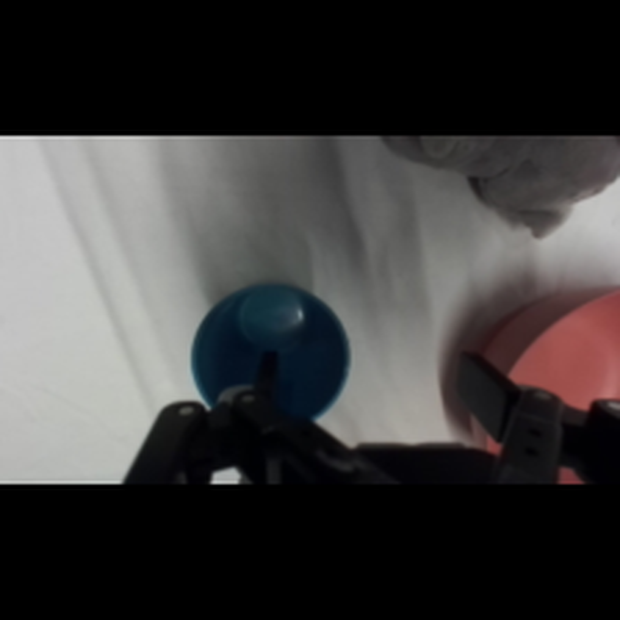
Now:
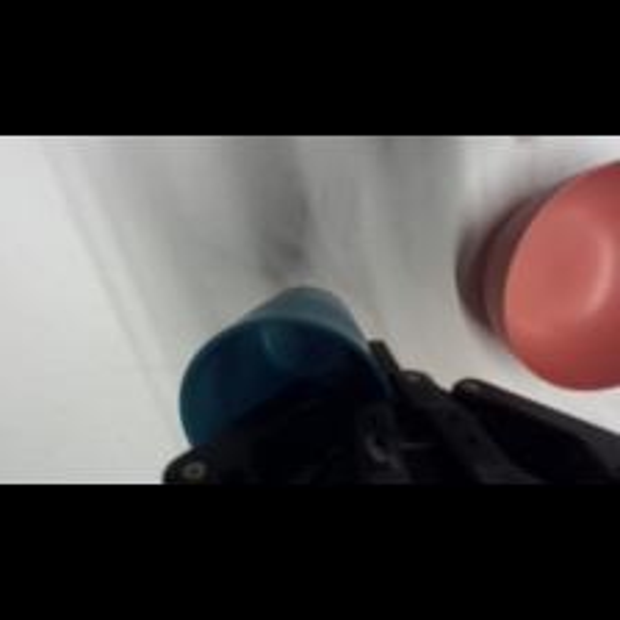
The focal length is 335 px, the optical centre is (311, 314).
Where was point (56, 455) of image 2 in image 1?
out of view
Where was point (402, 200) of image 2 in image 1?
[379, 306]
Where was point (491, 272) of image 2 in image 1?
hidden
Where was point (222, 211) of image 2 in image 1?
[177, 316]
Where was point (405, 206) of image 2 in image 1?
[382, 312]
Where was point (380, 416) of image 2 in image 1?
on the gripper
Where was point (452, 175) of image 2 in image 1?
[436, 280]
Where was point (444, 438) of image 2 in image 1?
on the gripper
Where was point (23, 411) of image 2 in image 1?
out of view
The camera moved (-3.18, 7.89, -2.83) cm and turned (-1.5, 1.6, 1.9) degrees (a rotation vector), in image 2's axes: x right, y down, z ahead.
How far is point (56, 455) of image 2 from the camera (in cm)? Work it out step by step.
In image 1: out of view, so can't triangulate
Depth by eye ≈ 30.4 cm
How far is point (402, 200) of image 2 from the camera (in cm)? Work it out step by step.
In image 1: (379, 306)
Lens distortion: small
Corrected for the turn = (379, 306) rotated by (1.5, -1.6, -1.9) degrees = (369, 295)
Shift in y = 295 − 200 = 95 px
Pixels from centre = 295 − 314 = -19 px
Depth = (focal length × move down − pixels from centre × move ahead) / shift = (335 × 7.89 − (-19) × (-2.83)) / 95 = (2643.15 − 53.77) / 95 = 2589.38 / 95 = 27.3 cm
